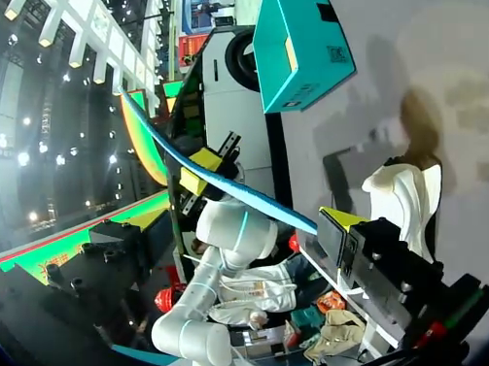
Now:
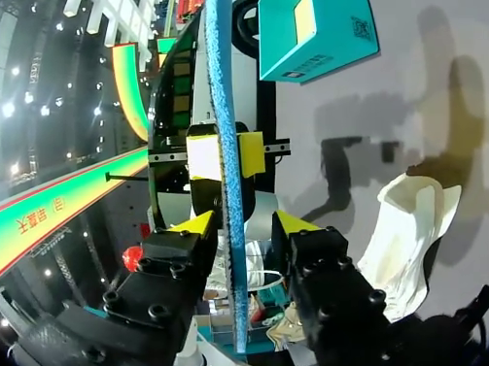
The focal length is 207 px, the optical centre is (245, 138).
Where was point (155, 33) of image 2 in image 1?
[160, 78]
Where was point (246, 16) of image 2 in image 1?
[245, 53]
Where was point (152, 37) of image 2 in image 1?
[157, 82]
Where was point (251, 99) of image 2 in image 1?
[261, 131]
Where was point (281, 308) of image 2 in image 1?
[317, 328]
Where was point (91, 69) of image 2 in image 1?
[102, 118]
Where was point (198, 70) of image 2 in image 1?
[207, 110]
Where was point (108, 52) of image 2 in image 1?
[117, 101]
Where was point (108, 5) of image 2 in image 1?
[111, 54]
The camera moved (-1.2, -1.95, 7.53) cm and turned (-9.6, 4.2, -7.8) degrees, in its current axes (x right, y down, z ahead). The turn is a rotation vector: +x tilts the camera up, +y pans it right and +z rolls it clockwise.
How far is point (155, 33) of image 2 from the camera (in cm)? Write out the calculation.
In image 1: (160, 78)
Lens distortion: too large to triangulate
Depth ≈ 611.0 cm
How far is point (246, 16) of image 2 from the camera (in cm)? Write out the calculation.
In image 1: (245, 53)
Lens distortion: too large to triangulate
Depth ≈ 257.4 cm
